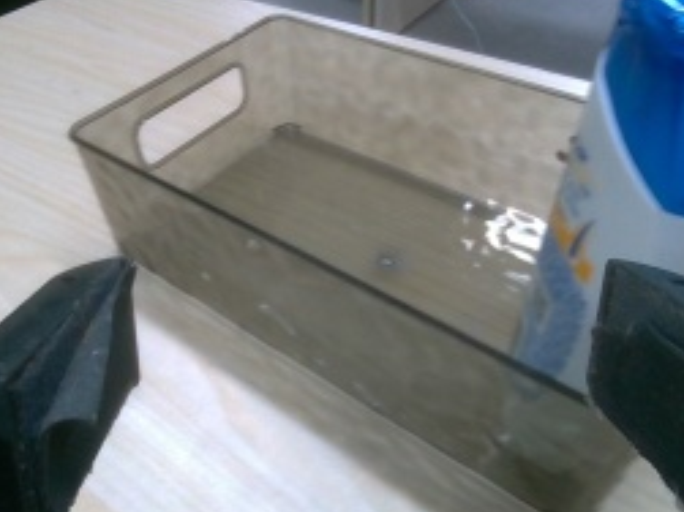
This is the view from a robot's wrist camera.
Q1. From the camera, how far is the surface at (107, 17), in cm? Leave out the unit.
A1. 53.9

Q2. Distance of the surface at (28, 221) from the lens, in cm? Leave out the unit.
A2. 33.7

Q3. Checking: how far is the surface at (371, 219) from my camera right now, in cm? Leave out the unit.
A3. 33.4

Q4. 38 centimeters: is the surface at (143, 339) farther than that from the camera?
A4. no

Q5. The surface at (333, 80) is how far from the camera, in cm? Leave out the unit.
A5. 35.8

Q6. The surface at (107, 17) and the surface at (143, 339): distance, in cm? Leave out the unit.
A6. 39.2

